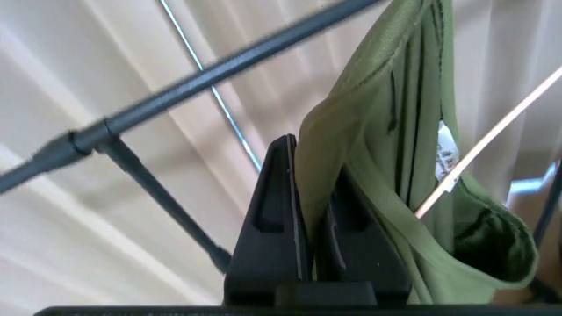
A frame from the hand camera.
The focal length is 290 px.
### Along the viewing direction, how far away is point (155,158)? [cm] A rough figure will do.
60 cm

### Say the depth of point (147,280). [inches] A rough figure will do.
32 in

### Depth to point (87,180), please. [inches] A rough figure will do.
23 in

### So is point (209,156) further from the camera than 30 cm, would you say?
Yes

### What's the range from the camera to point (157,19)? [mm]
441 mm

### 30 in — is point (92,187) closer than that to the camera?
Yes

